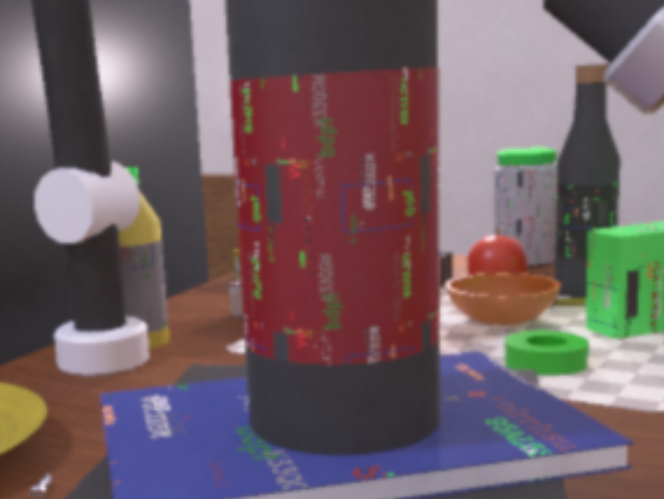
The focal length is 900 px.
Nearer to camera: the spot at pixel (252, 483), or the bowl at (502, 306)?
The spot at pixel (252, 483) is nearer the lens.

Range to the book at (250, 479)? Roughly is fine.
That's 14 inches.

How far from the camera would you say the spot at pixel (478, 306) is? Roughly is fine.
Looks like 33 inches.

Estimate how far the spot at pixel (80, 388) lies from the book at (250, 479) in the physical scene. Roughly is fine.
Approximately 15 inches.

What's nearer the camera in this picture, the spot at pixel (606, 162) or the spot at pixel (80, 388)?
The spot at pixel (80, 388) sits closer.

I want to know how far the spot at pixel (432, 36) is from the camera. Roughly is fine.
It's 15 inches away.

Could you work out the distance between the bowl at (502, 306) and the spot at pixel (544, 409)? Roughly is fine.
Best guess: 16 inches.

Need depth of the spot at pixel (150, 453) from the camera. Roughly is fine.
15 inches from the camera.

